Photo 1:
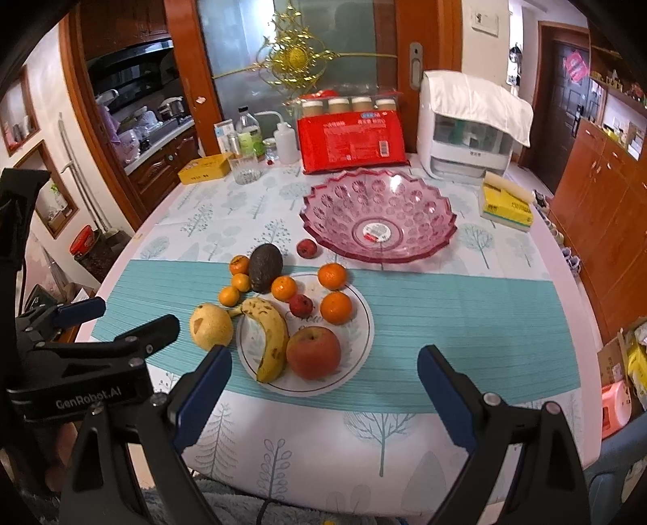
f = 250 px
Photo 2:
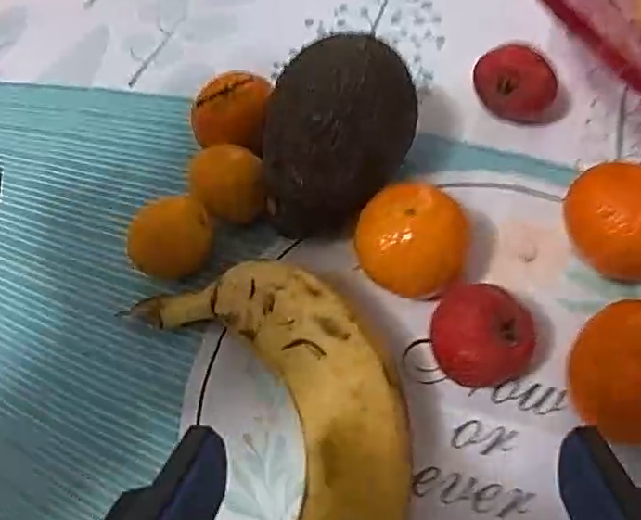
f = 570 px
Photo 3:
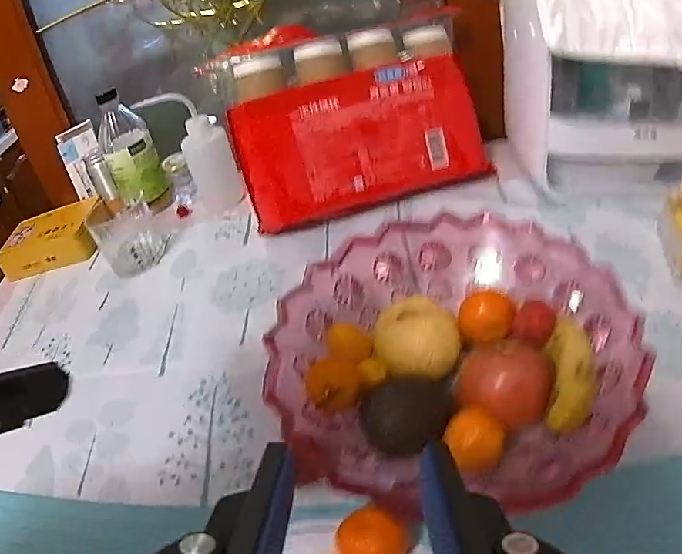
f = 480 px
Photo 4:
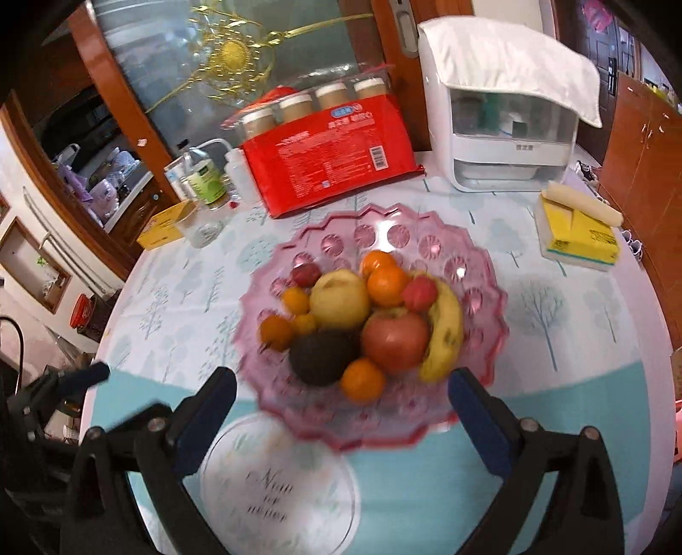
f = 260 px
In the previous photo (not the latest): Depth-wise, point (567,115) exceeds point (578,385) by 0.162m.
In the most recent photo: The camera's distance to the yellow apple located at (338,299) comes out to 0.261m.
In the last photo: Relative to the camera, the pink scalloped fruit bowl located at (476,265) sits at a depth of 0.244m.
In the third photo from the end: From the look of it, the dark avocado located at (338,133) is 0.193m from the camera.
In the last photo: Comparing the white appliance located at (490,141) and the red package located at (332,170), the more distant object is the red package.
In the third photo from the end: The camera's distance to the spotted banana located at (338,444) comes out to 0.157m.
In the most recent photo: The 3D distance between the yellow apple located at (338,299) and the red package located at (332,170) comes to 0.254m.
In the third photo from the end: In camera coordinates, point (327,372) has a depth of 0.167m.
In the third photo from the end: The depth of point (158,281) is 0.231m.
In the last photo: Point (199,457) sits 0.072m from the camera.
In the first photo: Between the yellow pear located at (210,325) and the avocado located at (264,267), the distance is 0.125m.
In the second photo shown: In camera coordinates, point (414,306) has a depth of 0.203m.
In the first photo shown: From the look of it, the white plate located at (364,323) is 0.353m from the camera.
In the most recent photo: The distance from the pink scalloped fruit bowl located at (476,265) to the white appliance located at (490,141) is 0.206m.
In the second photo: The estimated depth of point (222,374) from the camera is 0.205m.
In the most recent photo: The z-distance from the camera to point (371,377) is 0.217m.
